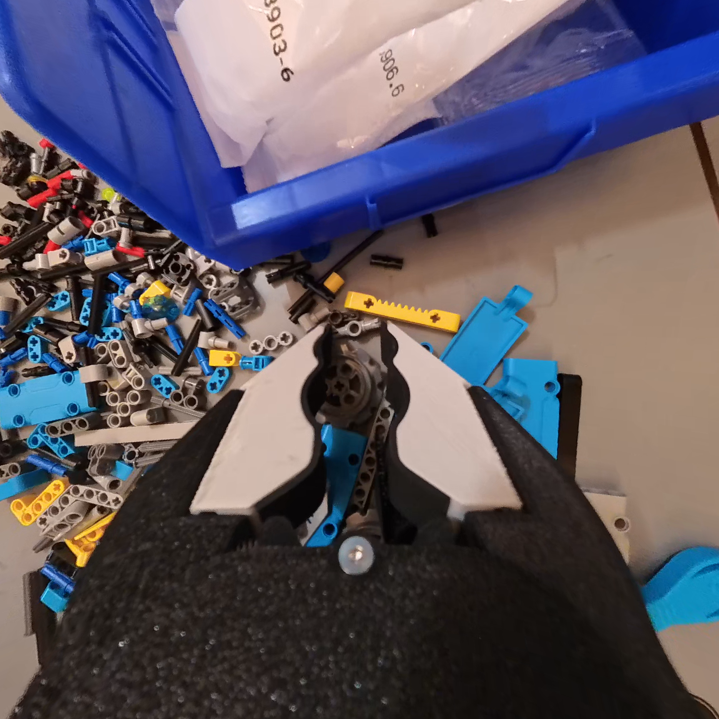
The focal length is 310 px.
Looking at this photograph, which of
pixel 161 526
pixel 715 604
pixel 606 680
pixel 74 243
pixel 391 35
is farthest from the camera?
pixel 74 243

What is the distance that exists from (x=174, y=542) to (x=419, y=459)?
0.051 metres

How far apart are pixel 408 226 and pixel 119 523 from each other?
0.507 ft

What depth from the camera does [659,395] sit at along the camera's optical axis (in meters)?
0.143

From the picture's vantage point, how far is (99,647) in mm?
45

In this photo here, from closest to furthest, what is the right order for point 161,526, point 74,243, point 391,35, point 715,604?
point 161,526, point 391,35, point 715,604, point 74,243

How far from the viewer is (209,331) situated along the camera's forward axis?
163mm

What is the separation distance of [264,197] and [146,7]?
0.082 m

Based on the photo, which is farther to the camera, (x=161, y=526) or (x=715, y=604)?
(x=715, y=604)

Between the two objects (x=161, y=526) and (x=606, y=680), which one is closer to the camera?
(x=606, y=680)

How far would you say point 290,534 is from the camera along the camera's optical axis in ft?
0.189

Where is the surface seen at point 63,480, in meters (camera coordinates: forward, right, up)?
(0.164, -0.156, -0.064)

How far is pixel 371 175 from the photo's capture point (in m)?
0.107

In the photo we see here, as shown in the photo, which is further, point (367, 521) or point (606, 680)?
point (367, 521)

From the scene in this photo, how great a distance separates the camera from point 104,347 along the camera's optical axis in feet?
0.532

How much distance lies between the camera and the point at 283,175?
140 millimetres

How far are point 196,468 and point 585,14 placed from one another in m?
0.213

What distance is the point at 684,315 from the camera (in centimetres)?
14.2

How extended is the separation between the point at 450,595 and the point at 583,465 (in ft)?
0.444

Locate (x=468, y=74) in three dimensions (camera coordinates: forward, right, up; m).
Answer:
(0.124, 0.044, 0.114)

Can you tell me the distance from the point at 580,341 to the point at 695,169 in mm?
94

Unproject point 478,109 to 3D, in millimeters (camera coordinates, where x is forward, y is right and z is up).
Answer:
(124, 48, 100)

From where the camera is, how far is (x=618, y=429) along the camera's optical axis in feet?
0.473
